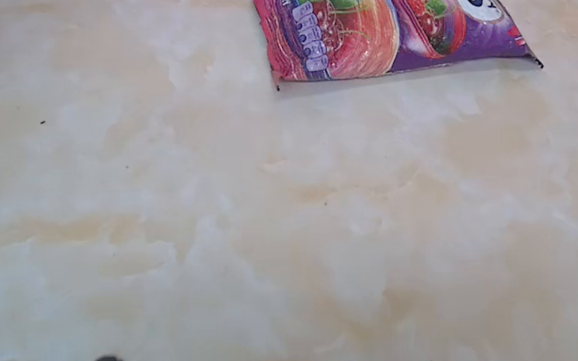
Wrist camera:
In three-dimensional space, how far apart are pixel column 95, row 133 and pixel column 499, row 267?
7.5 inches
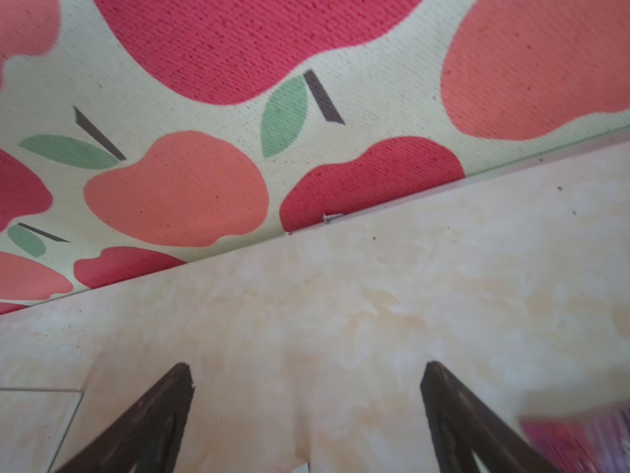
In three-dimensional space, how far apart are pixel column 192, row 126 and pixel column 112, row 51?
2.3 inches
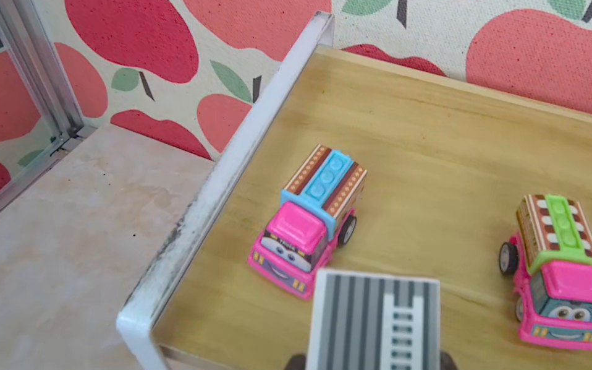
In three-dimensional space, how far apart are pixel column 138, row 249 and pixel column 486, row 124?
18.8 inches
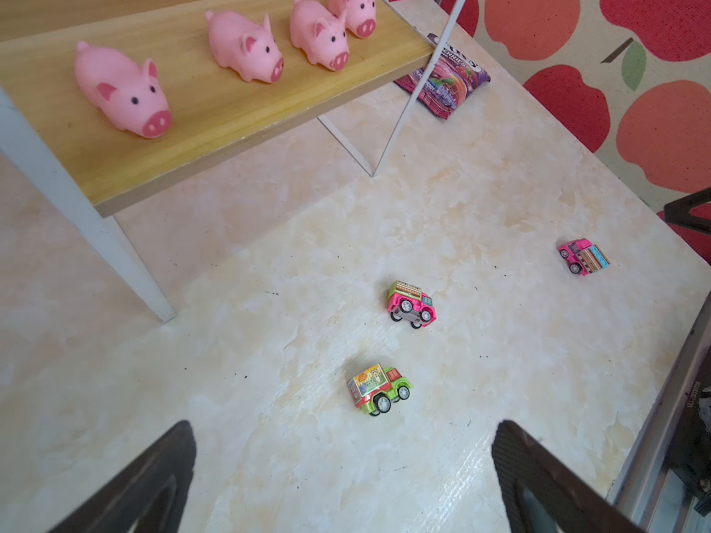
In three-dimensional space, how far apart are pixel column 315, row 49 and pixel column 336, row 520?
13.3 inches
